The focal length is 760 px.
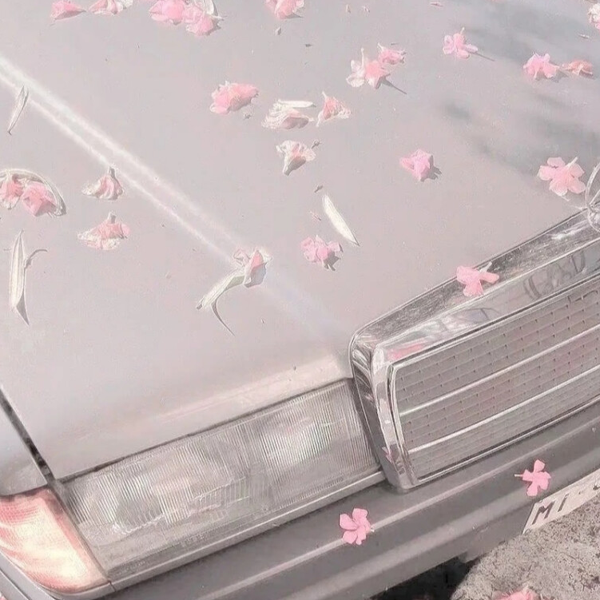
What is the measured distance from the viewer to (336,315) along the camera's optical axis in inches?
56.4

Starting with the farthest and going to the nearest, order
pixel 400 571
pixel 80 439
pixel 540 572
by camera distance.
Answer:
pixel 540 572 → pixel 400 571 → pixel 80 439

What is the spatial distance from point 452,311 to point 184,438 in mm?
546

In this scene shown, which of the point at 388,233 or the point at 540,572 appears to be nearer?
the point at 388,233

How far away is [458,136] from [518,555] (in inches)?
53.6

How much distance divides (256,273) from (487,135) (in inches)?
23.5

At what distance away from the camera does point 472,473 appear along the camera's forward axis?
160 centimetres

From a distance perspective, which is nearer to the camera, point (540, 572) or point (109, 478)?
point (109, 478)

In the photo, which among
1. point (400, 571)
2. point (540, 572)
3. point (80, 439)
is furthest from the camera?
point (540, 572)

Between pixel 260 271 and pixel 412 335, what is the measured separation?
317mm

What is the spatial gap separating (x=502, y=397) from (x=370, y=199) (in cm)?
49

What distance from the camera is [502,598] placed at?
2195 millimetres

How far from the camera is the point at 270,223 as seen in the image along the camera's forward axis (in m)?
1.52

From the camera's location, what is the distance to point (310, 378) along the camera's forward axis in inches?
55.3

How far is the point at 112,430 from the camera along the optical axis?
1332 millimetres

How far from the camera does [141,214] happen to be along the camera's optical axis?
1550mm

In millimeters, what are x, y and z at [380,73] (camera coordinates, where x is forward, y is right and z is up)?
(1734, 183, 512)

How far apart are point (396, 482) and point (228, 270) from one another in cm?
55

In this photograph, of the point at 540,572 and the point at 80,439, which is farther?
the point at 540,572

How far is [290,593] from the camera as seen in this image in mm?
1490

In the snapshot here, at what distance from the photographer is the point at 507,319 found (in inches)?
57.3

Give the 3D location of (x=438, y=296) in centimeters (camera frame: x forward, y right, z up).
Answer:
(144, 26, 1)

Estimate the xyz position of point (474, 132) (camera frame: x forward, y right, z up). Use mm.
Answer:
(1638, 376, 361)
